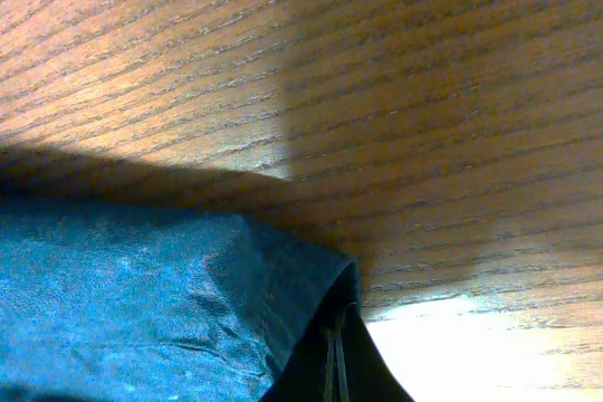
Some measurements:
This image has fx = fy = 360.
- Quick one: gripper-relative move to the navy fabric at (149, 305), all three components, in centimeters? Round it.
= left: 5, up: 0 and forward: 1
